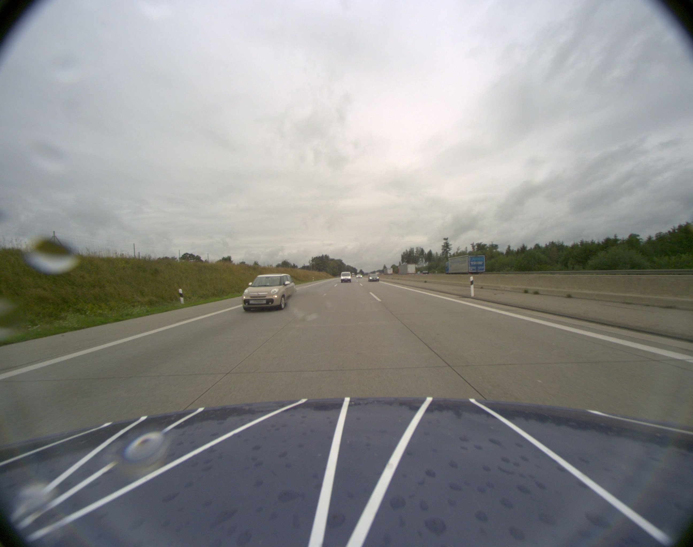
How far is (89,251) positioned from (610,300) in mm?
26449

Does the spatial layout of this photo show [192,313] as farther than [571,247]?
No

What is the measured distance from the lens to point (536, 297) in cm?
1094

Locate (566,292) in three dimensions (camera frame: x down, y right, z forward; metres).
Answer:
(0.66, 8.83, 9.83)

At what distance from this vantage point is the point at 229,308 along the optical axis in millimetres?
13118

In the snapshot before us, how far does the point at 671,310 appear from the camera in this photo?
656 cm

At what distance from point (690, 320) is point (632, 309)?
1.44m

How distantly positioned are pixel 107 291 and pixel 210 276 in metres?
11.2

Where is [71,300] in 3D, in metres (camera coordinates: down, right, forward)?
(1.15, -13.06, 11.50)

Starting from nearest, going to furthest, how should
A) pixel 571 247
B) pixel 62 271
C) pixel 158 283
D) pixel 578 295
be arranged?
pixel 578 295, pixel 62 271, pixel 158 283, pixel 571 247

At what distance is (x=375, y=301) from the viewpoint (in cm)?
1351

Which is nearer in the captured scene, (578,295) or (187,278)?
(578,295)

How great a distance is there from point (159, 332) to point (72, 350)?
1912mm

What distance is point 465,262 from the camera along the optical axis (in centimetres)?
3834

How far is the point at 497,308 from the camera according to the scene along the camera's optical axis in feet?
32.4

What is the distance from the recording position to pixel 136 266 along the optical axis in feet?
58.5

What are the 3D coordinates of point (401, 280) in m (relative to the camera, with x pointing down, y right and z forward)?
(0.71, 8.18, 36.99)

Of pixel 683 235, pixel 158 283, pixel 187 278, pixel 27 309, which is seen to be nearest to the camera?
pixel 27 309

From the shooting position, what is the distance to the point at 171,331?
26.5ft

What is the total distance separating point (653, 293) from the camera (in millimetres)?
7027

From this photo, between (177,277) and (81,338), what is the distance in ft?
48.4

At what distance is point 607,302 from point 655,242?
246ft

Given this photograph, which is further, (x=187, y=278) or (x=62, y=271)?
(x=187, y=278)
